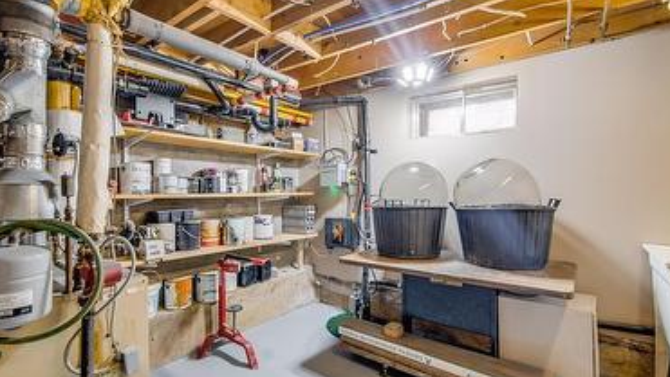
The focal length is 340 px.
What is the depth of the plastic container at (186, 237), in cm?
268.4
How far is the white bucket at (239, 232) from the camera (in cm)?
306.4
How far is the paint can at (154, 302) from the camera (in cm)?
249.6
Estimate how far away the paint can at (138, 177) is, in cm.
236.5
